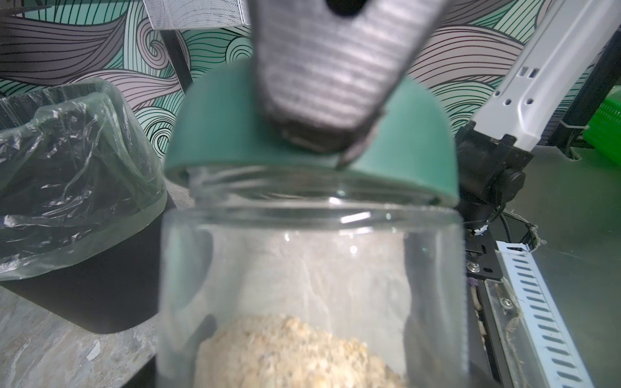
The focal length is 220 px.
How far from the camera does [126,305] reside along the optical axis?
27.5 cm

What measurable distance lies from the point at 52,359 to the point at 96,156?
279 mm

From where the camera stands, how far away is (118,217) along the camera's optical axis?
0.225 m

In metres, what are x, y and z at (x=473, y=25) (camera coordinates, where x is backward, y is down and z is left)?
(-0.462, -0.344, -0.355)

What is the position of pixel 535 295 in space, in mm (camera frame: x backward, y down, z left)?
(-275, 116, -291)

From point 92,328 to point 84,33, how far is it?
1.918ft

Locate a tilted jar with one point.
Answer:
(312, 268)

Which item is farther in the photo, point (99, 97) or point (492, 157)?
point (492, 157)

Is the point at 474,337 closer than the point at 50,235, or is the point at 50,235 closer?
the point at 50,235

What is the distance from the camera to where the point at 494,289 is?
0.281 metres

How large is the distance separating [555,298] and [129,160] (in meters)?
0.523

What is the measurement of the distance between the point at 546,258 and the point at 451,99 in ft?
1.303

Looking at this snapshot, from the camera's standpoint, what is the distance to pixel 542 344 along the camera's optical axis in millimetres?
238

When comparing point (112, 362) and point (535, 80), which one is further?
point (112, 362)

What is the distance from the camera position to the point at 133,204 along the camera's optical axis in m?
0.235

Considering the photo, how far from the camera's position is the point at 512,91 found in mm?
250

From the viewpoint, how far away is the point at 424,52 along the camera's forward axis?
504 millimetres

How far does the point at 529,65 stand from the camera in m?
0.238
